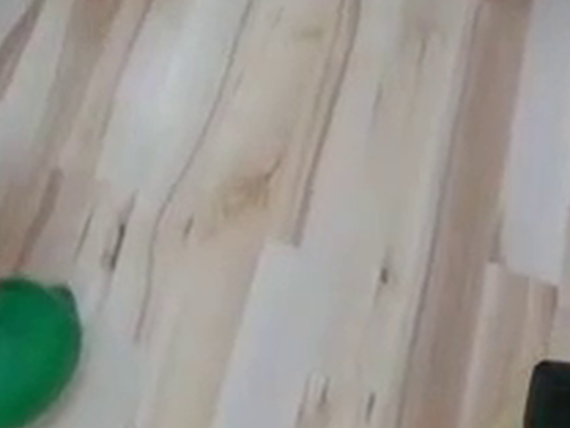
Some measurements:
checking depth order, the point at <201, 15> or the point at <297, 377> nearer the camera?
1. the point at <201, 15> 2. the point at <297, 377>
2. the point at <297, 377>
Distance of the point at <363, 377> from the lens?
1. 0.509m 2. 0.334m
1. 0.509m
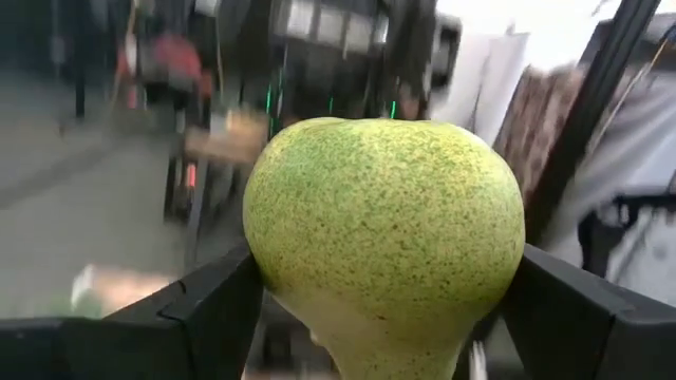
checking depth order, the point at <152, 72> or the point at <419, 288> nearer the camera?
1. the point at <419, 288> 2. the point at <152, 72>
1. the point at <419, 288>
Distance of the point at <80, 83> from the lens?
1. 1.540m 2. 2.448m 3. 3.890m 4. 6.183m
3. 3.890m
